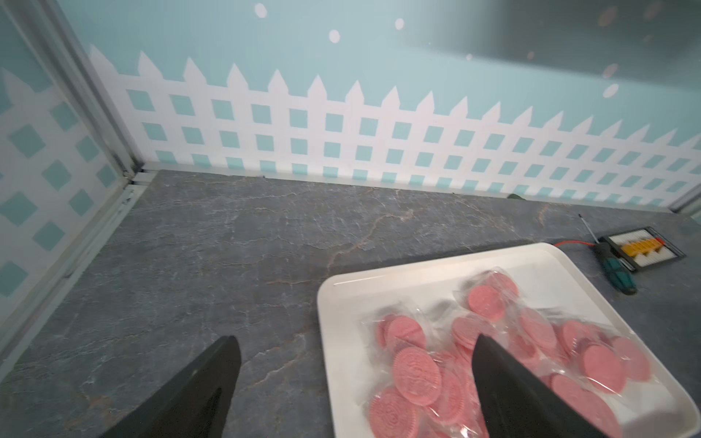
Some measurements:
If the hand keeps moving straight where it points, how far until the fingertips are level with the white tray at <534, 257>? 26.0 centimetres
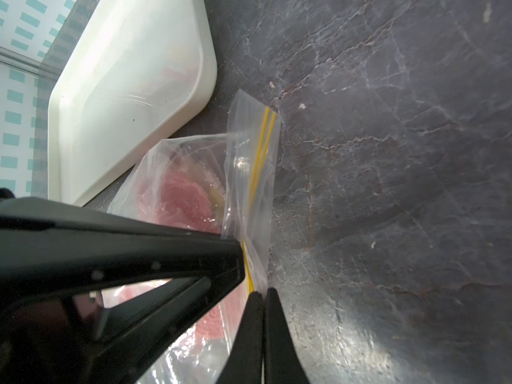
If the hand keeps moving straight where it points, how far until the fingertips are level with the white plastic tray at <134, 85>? 22.5 centimetres
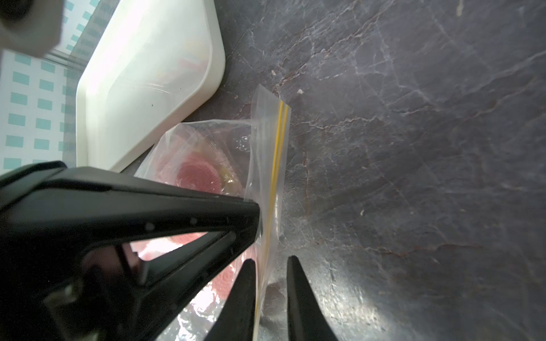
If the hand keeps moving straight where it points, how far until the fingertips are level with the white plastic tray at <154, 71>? 22.4 centimetres
